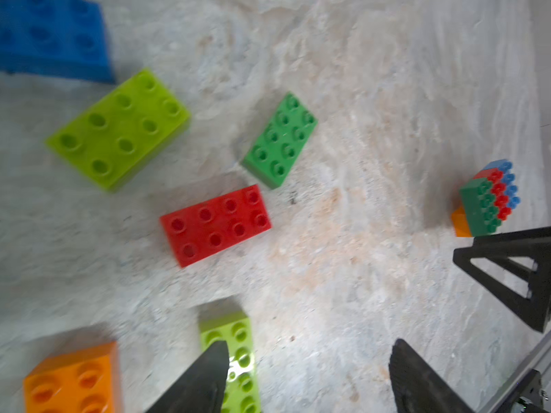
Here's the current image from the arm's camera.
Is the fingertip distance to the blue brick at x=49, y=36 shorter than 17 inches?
yep

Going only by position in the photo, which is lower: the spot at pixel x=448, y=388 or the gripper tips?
the spot at pixel x=448, y=388

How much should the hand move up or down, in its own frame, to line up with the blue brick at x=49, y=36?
up 4.3 inches

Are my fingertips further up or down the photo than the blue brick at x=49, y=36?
down

